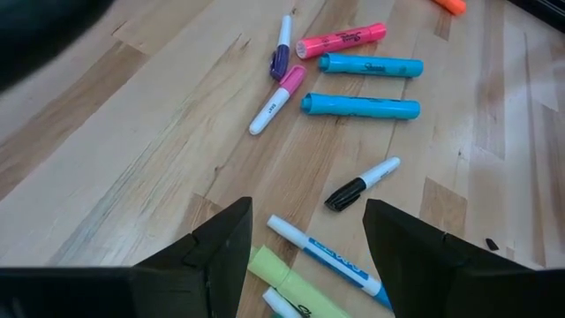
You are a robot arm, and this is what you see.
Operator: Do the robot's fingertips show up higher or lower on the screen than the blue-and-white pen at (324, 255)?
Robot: higher
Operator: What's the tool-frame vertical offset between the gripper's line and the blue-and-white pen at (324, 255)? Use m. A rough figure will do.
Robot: down: 0.07 m
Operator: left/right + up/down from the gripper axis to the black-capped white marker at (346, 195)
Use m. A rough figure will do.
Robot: right: 0.04 m, down: 0.04 m
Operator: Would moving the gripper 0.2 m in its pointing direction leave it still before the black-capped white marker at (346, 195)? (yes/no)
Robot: no
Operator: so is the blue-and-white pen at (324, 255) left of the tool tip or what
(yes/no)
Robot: no
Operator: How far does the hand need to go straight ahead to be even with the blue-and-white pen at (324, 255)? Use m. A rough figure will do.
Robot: approximately 0.07 m
